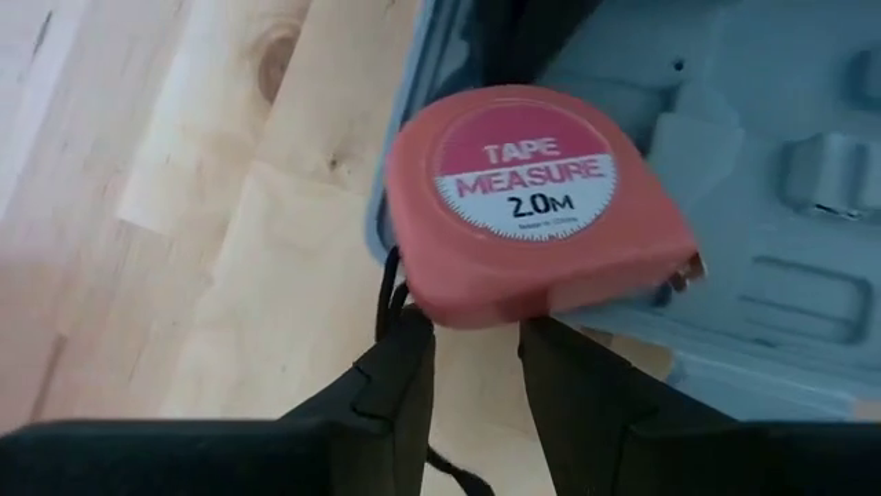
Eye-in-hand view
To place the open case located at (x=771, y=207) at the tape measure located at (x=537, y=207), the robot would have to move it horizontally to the left in the image.
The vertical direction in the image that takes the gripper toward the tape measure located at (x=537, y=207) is up.
